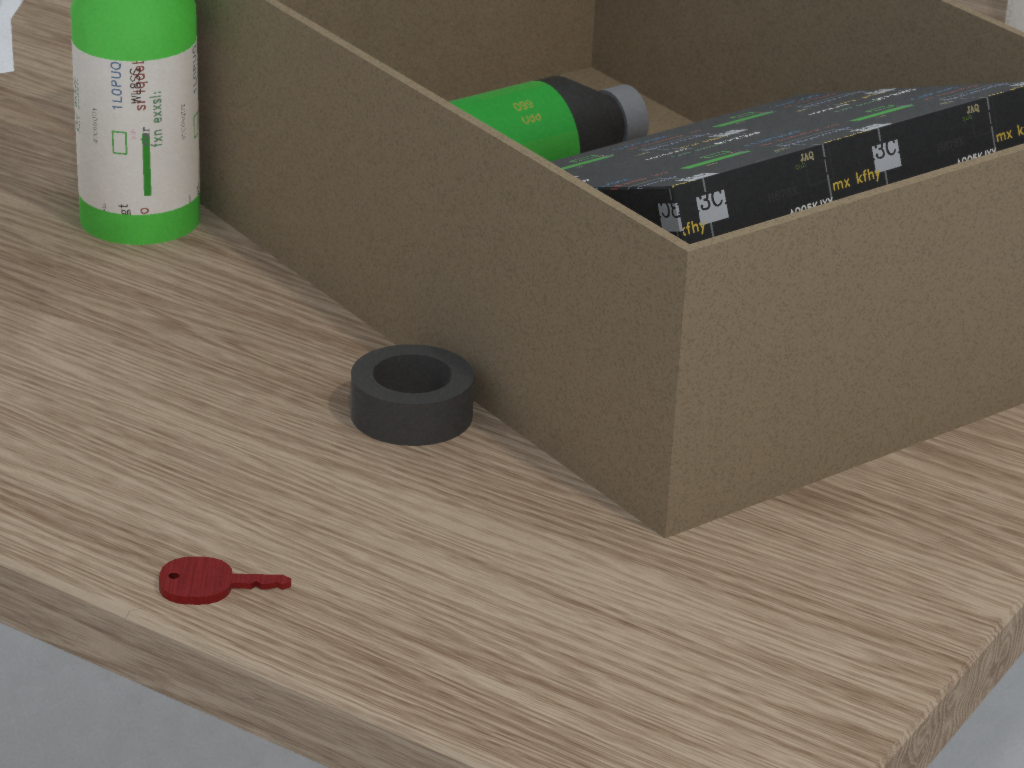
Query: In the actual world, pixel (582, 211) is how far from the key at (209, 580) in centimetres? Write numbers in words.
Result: Nineteen centimetres.
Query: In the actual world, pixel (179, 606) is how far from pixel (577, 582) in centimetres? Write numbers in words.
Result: Fourteen centimetres.
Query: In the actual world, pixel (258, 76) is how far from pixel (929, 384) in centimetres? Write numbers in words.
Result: Thirty-two centimetres.
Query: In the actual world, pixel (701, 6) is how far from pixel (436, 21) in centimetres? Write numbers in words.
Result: Thirteen centimetres.
